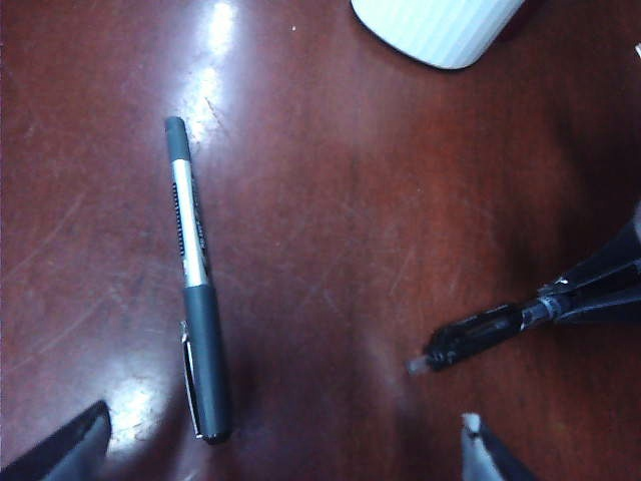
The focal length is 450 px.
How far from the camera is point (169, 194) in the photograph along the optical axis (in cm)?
20.1

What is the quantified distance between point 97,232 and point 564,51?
28.5cm

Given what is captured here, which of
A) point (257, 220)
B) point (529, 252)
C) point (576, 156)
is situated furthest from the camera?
point (576, 156)

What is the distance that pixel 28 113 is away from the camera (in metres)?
0.200

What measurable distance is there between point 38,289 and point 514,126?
9.62 inches

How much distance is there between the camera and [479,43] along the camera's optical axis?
0.237 m

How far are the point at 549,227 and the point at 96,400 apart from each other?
22.2 cm

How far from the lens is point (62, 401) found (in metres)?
0.168

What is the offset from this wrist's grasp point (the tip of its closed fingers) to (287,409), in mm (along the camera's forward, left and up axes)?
(88, 7, -29)

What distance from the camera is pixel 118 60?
0.714 feet

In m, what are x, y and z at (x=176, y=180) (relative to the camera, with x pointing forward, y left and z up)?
(0.199, 0.067, 0.027)

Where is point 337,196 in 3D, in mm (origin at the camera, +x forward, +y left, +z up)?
(218, -4, 22)

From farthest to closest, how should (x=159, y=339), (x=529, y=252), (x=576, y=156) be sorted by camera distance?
(x=576, y=156)
(x=529, y=252)
(x=159, y=339)

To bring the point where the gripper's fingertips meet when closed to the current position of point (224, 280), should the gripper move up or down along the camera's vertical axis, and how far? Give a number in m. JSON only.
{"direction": "up", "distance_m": 0.022}

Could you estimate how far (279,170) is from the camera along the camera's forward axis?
0.710ft

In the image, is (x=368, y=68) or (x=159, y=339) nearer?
(x=159, y=339)

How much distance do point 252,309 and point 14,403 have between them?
0.091 metres

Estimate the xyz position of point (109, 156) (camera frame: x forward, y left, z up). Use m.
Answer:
(0.202, 0.097, 0.037)

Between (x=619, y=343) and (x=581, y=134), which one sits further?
(x=581, y=134)

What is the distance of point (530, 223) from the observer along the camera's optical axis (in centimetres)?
23.6

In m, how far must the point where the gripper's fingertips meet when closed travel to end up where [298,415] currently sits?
0.093

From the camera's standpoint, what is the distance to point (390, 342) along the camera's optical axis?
20.0 cm

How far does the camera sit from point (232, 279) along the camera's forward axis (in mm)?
195

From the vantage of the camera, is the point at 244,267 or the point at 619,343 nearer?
the point at 244,267

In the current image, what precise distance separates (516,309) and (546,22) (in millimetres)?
199

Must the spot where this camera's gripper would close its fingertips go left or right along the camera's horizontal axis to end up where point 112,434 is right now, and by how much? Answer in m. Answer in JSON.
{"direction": "left", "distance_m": 0.032}

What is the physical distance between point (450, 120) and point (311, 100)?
0.250 ft
